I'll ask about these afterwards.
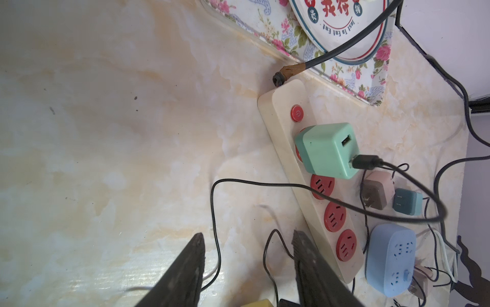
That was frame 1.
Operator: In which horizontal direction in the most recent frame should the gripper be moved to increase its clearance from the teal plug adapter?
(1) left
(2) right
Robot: (1)
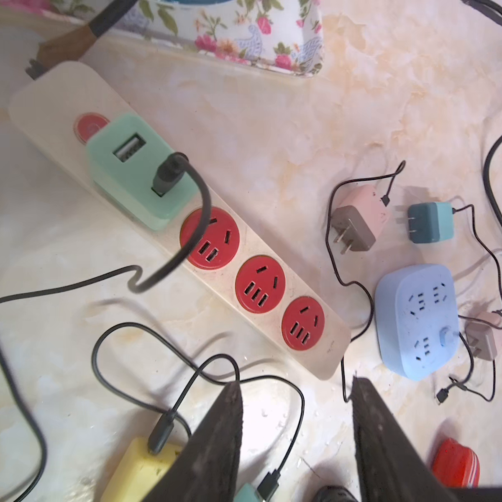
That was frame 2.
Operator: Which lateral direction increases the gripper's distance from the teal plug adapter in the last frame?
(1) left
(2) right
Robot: (2)
